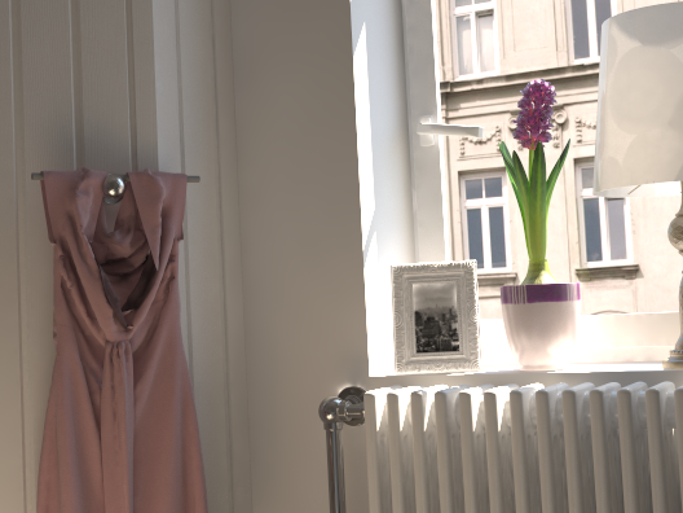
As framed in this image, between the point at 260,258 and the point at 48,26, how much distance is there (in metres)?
0.64

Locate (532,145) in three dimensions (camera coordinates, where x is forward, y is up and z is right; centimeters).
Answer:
(226, 22, 38)

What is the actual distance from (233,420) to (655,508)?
35.3 inches

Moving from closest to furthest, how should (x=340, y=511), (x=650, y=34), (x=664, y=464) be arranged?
(x=664, y=464), (x=650, y=34), (x=340, y=511)

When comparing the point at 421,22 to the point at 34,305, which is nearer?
the point at 34,305

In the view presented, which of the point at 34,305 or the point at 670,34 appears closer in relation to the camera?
the point at 670,34

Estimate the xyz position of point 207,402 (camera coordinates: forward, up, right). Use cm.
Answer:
(231, -29, -27)

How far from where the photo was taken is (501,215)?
8.05 ft

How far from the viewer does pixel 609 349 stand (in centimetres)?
236

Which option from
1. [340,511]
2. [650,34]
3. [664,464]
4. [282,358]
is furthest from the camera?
[282,358]

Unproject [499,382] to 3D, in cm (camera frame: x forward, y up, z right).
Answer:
(219, -24, 30)

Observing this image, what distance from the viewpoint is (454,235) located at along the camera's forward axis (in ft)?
8.21

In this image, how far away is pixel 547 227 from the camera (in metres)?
2.41

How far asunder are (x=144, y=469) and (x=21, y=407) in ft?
0.83

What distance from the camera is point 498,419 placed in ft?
6.64

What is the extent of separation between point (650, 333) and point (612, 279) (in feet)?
0.44

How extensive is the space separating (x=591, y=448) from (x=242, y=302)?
814mm

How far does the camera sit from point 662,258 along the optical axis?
2297 mm

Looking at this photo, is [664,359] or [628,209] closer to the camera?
[664,359]

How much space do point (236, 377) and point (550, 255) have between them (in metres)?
0.71

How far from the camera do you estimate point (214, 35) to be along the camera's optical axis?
242 cm

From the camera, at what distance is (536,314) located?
7.17 ft

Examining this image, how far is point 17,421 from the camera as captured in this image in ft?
6.91
